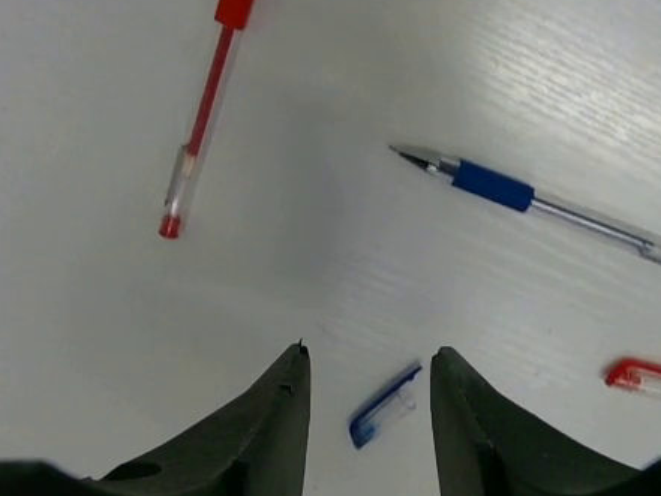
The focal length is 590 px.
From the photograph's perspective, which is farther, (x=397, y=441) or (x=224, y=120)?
(x=397, y=441)

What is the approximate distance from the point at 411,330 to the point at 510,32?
0.119 meters

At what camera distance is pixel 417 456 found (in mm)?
264

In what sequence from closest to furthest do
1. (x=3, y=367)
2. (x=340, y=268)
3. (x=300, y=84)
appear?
1. (x=300, y=84)
2. (x=340, y=268)
3. (x=3, y=367)

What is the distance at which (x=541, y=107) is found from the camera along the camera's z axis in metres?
0.204

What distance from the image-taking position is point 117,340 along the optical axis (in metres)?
0.268

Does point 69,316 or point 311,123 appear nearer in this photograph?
point 311,123

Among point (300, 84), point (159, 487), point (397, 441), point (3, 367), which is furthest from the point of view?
point (3, 367)

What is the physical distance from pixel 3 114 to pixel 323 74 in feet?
0.414

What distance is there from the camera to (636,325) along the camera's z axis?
225mm

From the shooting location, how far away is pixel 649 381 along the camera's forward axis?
0.232m

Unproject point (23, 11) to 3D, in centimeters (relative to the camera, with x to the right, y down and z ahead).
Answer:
(-11.0, -8.5, 22.3)

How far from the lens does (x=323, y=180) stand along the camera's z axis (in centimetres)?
22.6

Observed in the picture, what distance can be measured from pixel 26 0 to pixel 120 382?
0.160m

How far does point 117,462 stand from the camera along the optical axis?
0.293m

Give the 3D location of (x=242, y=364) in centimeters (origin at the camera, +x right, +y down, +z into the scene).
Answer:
(-3.8, 5.2, 26.2)

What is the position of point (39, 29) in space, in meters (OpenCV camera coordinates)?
(-0.105, -0.079, 0.225)

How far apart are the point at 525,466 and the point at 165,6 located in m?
0.199

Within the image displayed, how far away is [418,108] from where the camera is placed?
0.692 ft

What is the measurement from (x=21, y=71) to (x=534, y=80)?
0.188 meters

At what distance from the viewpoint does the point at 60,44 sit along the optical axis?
225mm

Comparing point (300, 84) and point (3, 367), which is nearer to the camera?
point (300, 84)

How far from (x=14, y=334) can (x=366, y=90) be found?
19.3 cm
